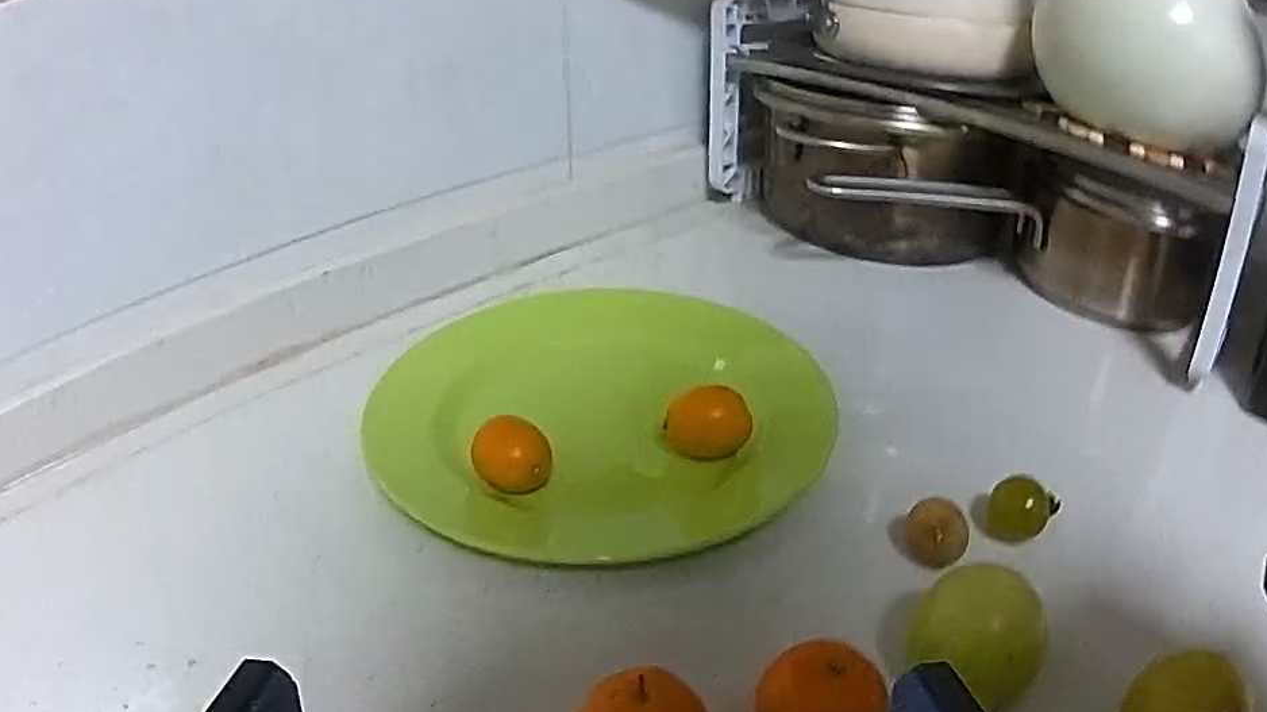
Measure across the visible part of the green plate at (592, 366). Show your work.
Actual span ≈ 21.5 cm
Opposite edges: (362, 428), (836, 428)
Span in the image = 836 − 362 = 474 px
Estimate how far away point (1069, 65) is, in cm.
38.4
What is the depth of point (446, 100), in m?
0.48
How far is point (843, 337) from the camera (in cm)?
46.5
